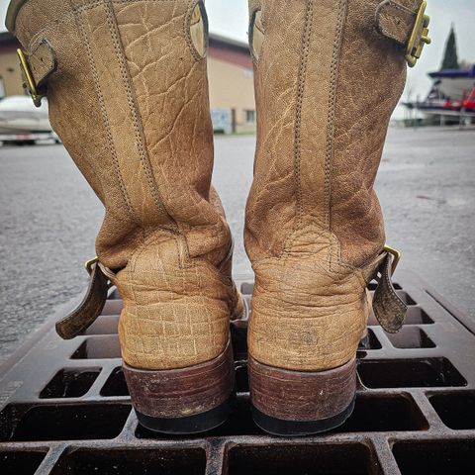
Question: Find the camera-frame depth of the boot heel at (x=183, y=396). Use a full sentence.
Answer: The camera sees the boot heel at (x=183, y=396) at a depth of 19.0 inches.

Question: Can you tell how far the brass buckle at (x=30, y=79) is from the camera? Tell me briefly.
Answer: The depth of the brass buckle at (x=30, y=79) is 18.3 inches.

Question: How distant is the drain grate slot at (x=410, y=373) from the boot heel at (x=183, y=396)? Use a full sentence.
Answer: The real-world distance between the boot heel at (x=183, y=396) and the drain grate slot at (x=410, y=373) is approximately 7.6 inches.

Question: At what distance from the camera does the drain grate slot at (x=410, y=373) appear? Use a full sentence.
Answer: The photo places the drain grate slot at (x=410, y=373) at a depth of 22.4 inches.

